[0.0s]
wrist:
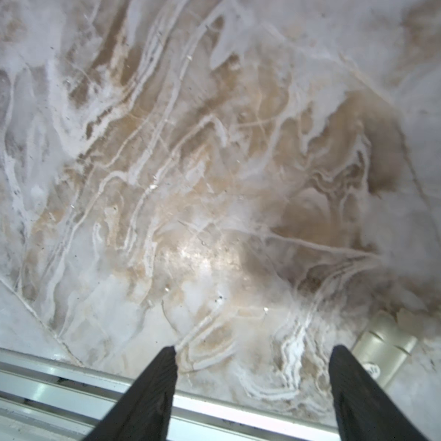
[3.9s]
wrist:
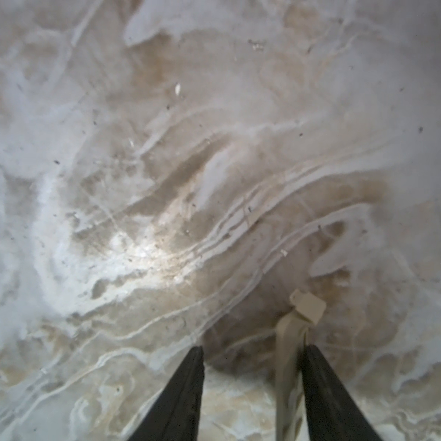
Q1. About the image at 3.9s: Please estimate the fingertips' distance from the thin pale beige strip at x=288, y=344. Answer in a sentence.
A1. The separation between the fingertips and the thin pale beige strip at x=288, y=344 measures 1.5 centimeters.

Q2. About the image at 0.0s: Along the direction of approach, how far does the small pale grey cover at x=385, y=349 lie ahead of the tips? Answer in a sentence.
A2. Moving straight along its axis, the tool tip reaches the level of the small pale grey cover at x=385, y=349 after 2.3 centimeters.

